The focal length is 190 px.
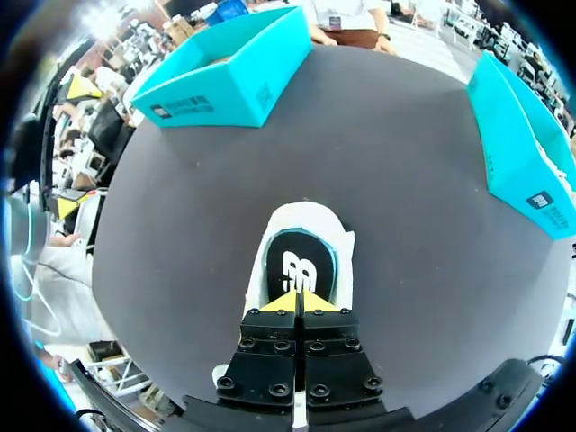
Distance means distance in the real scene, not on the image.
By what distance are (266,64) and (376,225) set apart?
0.979ft

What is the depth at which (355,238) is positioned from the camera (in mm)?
229

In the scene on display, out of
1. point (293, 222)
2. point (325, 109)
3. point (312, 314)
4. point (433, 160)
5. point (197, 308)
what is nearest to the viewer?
point (312, 314)

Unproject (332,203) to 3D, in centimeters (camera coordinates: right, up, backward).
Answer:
(4.1, 2.3, -24.3)

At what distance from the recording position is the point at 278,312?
3.42 inches

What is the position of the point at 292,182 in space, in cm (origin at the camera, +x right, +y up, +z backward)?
(-1.2, 5.5, -26.1)

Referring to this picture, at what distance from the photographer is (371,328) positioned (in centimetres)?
20.0

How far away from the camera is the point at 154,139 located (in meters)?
0.37

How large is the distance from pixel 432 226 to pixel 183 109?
0.47 m

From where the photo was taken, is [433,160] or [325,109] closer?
[433,160]

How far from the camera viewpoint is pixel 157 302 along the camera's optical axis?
0.27m

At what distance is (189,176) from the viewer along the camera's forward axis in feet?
1.00

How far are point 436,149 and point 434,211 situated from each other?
108mm

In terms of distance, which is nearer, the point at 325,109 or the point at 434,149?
the point at 434,149

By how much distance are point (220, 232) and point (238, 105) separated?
200 millimetres

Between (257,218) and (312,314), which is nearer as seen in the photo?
(312,314)

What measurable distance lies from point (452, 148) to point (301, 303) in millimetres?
327

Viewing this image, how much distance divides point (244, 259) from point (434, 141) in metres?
0.35

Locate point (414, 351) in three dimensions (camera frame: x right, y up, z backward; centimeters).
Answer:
(15.5, -17.7, -17.8)

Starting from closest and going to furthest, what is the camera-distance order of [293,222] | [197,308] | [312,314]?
[312,314] < [293,222] < [197,308]

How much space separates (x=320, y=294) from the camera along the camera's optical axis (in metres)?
0.14

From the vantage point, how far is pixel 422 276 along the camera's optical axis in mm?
201

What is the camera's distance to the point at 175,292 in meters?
0.26
